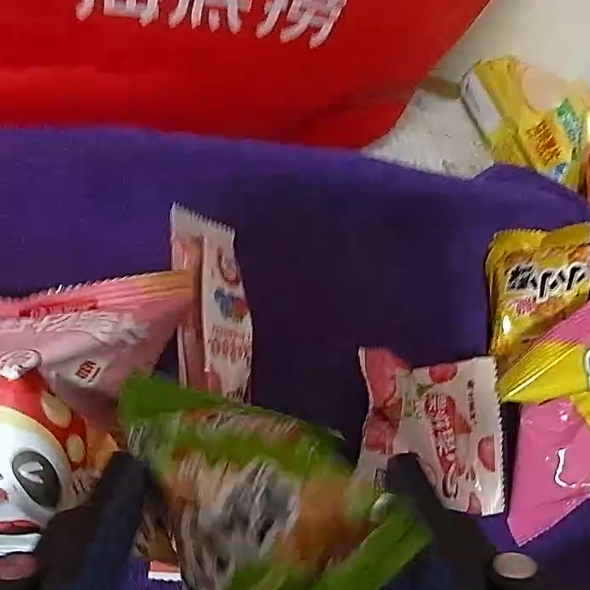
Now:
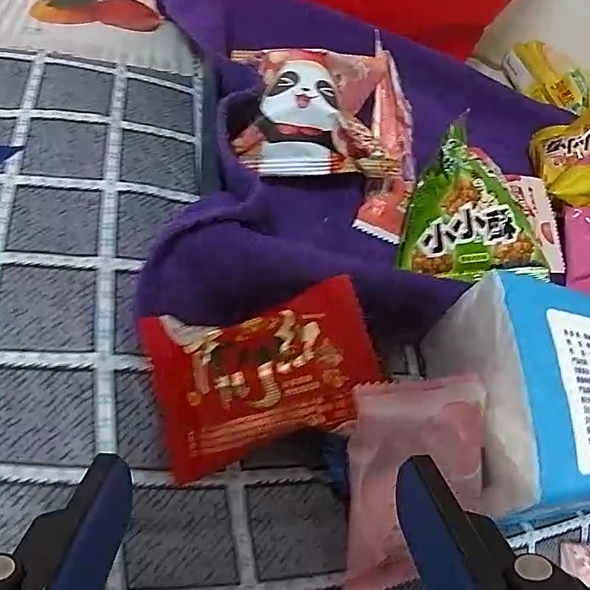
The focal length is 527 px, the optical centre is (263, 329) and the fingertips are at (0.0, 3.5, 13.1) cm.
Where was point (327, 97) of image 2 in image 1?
[30, 485]
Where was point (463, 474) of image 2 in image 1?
out of view
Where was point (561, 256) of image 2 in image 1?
[502, 488]
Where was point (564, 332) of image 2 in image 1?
out of view
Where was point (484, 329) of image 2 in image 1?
out of view
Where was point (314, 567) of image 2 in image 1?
out of view
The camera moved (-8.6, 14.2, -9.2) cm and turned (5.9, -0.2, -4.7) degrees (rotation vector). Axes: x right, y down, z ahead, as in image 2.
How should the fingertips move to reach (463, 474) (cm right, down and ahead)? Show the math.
Same point in image 1: out of view, so can't triangulate
Depth by eye ≈ 16.1 cm
Right of the camera ≈ 6.6 cm
Down from the camera ≈ 4.8 cm
From the fingertips = (right, down, depth) - fingertips = (6.6, 4.8, 16.1) - (0.0, 3.5, 13.1) = (6.6, 1.3, 3.0) cm
Would closing now pinch that exact spot? no
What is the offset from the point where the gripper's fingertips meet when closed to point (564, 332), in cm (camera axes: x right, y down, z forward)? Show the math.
Same point in image 1: out of view, so can't triangulate
Depth by eye ≈ 17.5 cm
Right of the camera ≈ 11.3 cm
Down from the camera ≈ 0.1 cm
From the fingertips = (right, down, depth) - fingertips = (11.3, 0.1, 17.5) - (0.0, 3.5, 13.1) = (11.3, -3.4, 4.4) cm
Would closing now pinch that exact spot? no
